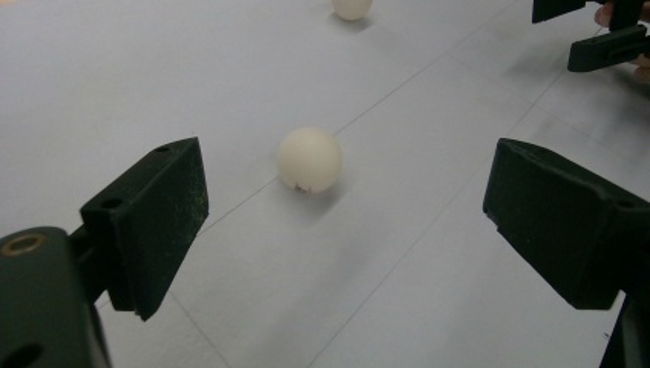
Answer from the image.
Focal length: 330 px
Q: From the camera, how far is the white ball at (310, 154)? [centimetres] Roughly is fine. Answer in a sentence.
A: The camera's distance to the white ball at (310, 154) comes out to 18 centimeters.
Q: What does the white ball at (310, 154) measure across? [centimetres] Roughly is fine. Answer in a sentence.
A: Edge to edge, the white ball at (310, 154) spans 4 centimeters.
